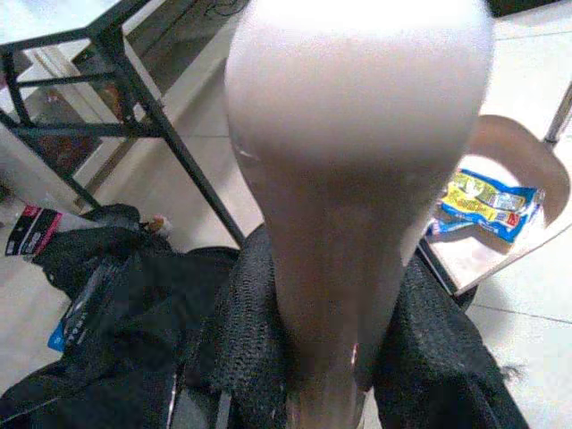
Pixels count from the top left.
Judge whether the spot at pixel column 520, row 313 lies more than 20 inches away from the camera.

Yes.

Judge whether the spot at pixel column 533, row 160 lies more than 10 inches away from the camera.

Yes.

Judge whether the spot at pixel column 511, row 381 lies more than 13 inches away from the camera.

Yes.

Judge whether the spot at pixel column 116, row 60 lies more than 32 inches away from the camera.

No.

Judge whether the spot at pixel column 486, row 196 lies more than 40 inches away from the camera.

No.

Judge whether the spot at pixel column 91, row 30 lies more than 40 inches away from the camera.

No.

